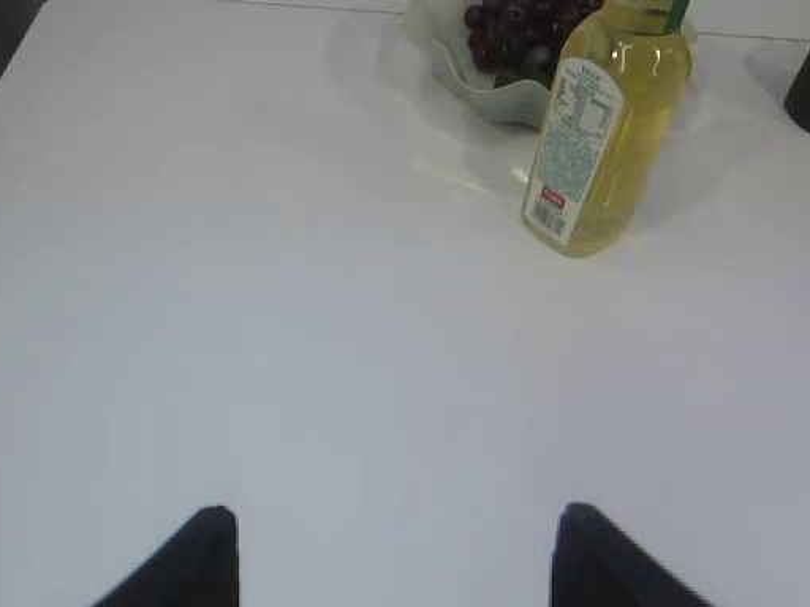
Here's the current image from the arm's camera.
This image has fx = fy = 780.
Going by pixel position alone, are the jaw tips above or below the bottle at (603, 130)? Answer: below
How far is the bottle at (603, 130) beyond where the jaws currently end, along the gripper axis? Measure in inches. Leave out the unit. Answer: 12.5
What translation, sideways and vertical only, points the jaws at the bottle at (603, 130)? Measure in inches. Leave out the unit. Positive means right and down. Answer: 4.3, -1.4
